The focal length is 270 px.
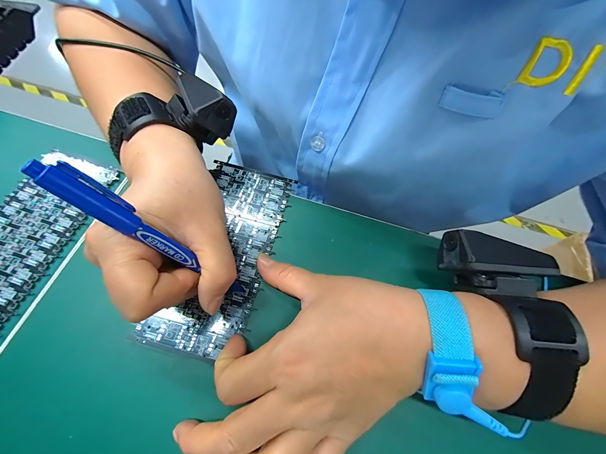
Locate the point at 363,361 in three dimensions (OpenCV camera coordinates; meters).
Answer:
(0.033, 0.073, 0.146)

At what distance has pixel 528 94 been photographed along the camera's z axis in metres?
0.147

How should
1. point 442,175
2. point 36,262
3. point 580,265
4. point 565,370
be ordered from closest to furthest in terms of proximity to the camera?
point 565,370
point 442,175
point 36,262
point 580,265

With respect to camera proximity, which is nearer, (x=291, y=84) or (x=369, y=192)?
(x=291, y=84)

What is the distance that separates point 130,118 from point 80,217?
105 millimetres

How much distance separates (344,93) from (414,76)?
46mm

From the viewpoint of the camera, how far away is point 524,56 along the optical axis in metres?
0.143

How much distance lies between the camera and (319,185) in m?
0.260

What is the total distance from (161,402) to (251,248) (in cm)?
12.1

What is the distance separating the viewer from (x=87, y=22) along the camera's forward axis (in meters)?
0.229

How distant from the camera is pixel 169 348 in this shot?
0.191 meters

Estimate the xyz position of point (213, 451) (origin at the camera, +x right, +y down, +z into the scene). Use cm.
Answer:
(-4.8, 12.0, 14.4)

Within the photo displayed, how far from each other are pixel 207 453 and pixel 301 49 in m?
0.248

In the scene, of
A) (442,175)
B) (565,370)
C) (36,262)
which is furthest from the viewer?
(36,262)

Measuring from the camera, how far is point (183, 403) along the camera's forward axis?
0.182m

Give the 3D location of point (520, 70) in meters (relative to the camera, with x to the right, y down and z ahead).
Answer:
(0.116, -0.084, 0.145)

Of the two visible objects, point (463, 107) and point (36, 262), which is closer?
point (463, 107)

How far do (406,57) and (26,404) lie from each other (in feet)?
1.085

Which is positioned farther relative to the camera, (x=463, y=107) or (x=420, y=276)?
(x=420, y=276)

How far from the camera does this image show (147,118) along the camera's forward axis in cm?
19.7

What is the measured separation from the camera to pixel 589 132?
0.166 metres

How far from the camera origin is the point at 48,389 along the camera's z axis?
183 mm

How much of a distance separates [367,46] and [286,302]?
0.185m
